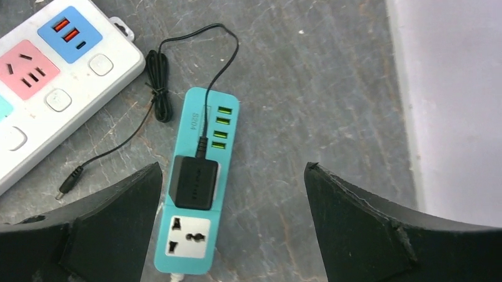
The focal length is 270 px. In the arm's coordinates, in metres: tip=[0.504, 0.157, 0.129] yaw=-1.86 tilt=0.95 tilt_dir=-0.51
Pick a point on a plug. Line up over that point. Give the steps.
Plug: pixel (195, 170)
Spot straight below the gripper: (216, 164)
Gap right in the image ~ -0.014 m
Gap up in the image ~ -0.004 m
Image right, in the arm's axes = (cos(yaw), sin(yaw)) = (cos(-1.86), sin(-1.86)) = (-0.285, -0.958)
Image up, in the arm's axes = (-sin(yaw), cos(yaw)) = (0.958, -0.285)
Move = gap right * image right + gap up * image up = -0.014 * (-0.285, -0.958) + (-0.004) * (0.958, -0.285) = (0.000, 0.015) m
Target = tip + move = (0.504, 0.157) + (0.000, 0.015) = (0.504, 0.172) m
Length of the move = sqrt(0.000**2 + 0.015**2) = 0.015 m
Lined up before moving (within 0.02 m)? 0.015 < 0.02, so yes
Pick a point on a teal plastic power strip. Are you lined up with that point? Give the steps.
Teal plastic power strip: pixel (184, 256)
Spot straight below the gripper: (216, 164)
Gap right in the image ~ -0.015 m
Gap up in the image ~ -0.080 m
Image right, in the arm's axes = (cos(yaw), sin(yaw)) = (cos(-1.86), sin(-1.86)) = (-0.285, -0.958)
Image up, in the arm's axes = (-sin(yaw), cos(yaw)) = (0.958, -0.285)
Move = gap right * image right + gap up * image up = -0.015 * (-0.285, -0.958) + (-0.080) * (0.958, -0.285) = (-0.072, 0.037) m
Target = tip + move = (0.504, 0.157) + (-0.072, 0.037) = (0.432, 0.194) m
Length of the move = sqrt((-0.072)**2 + 0.037**2) = 0.081 m
Lined up (within 0.02 m)? 0.081 >= 0.02, so no
